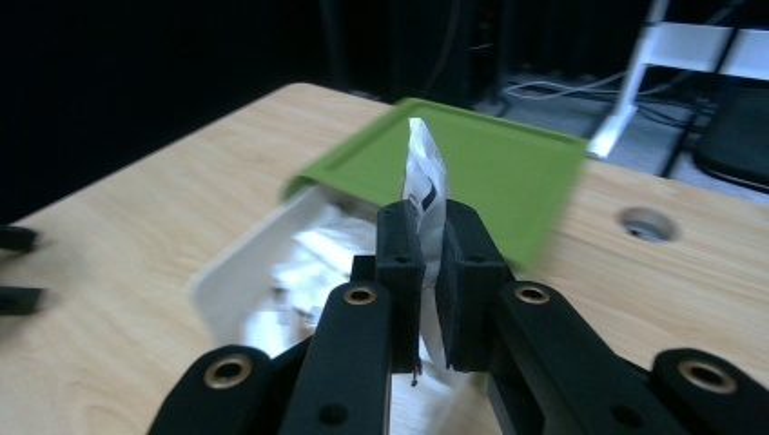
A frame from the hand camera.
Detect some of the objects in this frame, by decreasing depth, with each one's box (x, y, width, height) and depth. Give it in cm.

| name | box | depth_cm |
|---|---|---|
| black chair | [693, 87, 76, 105] | 73.0 |
| green plastic lid | [285, 98, 303, 172] | 22.5 |
| white plastic box | [190, 185, 300, 248] | 22.0 |

